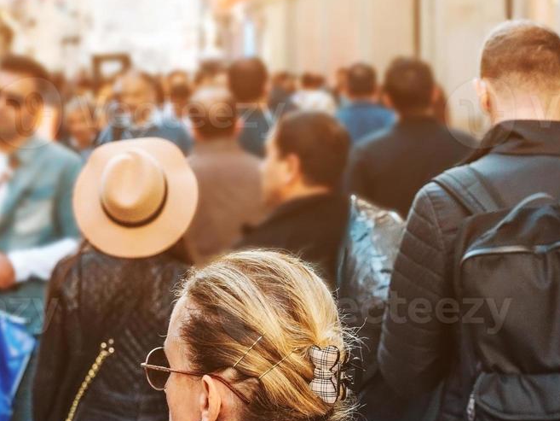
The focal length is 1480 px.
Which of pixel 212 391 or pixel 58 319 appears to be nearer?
pixel 212 391

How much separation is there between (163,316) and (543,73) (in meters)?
1.40

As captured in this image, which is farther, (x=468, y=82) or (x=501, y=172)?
(x=468, y=82)

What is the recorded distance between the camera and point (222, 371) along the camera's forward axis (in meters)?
2.10

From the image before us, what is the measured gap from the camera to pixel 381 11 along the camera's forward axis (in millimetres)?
22059

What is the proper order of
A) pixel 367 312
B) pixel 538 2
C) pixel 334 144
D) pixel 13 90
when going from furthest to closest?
pixel 538 2 → pixel 13 90 → pixel 334 144 → pixel 367 312

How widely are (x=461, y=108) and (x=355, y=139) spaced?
6.68 meters

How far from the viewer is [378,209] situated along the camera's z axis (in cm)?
466

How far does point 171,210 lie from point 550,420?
1.69 meters

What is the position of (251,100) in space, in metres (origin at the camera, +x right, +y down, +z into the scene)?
(-0.19, -0.75, 10.05)

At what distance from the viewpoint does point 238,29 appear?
6372cm

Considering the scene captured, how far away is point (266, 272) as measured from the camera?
7.04ft

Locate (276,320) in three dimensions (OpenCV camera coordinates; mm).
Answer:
(-5, 154, 2090)

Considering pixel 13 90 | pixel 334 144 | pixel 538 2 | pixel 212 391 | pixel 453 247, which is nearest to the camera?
pixel 212 391

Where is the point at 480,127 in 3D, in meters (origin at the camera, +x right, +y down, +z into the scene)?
(2.18, -0.90, 16.03)

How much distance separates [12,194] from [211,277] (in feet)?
15.1

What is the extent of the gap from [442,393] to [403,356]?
0.53 ft

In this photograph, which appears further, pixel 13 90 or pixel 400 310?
pixel 13 90

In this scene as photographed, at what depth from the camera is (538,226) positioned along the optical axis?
3.36 meters

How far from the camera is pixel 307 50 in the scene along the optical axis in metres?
33.5

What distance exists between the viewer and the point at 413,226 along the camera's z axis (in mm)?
3660

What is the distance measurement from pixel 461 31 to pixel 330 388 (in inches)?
614

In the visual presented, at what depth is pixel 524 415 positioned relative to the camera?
328cm
